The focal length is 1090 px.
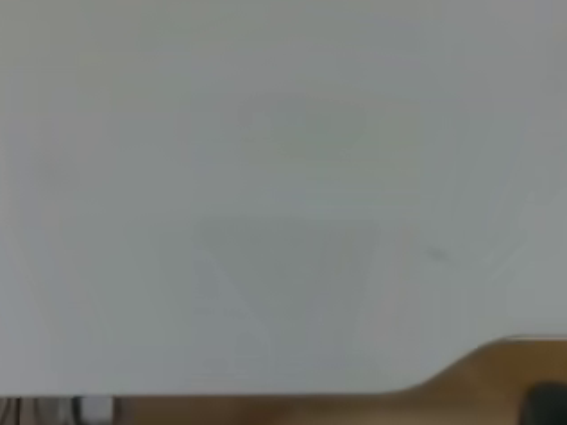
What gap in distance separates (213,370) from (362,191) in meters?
0.105

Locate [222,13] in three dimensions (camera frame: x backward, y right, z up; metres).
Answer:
(-0.518, -0.029, 0.094)

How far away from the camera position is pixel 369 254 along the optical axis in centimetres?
49.5

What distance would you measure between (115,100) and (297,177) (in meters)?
0.092

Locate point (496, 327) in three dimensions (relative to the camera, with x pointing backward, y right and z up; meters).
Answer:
(-0.487, 0.095, -0.052)

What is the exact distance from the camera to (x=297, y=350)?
0.488 meters

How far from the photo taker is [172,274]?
496mm

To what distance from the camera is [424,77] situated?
0.510 metres

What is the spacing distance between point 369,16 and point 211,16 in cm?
7.4

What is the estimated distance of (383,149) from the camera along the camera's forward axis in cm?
50.4

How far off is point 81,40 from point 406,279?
18.9 cm

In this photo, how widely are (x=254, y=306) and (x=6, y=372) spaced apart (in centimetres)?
11.3

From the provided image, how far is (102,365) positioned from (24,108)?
125 millimetres

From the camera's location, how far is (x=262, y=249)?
1.630 ft

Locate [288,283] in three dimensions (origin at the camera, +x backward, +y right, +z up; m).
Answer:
(-0.494, 0.002, -0.032)

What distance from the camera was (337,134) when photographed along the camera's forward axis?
506mm

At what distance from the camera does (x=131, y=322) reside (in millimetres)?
492

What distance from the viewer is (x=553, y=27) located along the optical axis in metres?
0.512
